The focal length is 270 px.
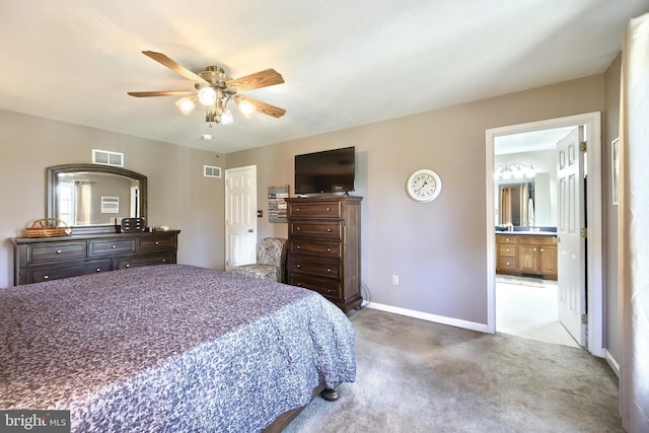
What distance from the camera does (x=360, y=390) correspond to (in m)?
1.90

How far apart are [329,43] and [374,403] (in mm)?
2480

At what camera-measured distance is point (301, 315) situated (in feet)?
5.00

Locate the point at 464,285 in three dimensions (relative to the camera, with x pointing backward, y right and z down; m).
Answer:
(-2.95, 1.54, 0.76)

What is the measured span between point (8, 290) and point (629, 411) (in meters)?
3.76

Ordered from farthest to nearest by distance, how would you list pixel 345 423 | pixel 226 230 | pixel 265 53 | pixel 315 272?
pixel 226 230 → pixel 315 272 → pixel 265 53 → pixel 345 423

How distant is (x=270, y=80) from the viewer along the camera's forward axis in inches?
75.7

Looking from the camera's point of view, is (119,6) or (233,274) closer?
(119,6)

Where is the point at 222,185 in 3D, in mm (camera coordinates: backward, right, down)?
(-5188, -1969, -607)

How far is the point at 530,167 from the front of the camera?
5.53 meters

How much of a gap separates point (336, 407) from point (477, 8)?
2.60 m

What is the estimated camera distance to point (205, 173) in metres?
4.89

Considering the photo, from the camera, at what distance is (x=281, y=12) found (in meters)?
1.62

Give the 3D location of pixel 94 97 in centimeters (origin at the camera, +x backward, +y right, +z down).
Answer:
(-272, -233, -120)

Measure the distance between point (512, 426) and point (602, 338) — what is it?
4.82ft

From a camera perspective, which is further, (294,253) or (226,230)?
(226,230)

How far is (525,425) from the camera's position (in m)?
1.59

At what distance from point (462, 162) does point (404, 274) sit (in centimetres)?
147

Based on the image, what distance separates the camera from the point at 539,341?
104 inches

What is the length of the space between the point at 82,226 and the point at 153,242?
845 mm

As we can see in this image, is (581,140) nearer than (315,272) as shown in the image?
Yes

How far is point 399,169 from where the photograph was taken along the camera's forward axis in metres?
3.38

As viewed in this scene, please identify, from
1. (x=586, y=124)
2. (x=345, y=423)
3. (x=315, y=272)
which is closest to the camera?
(x=345, y=423)
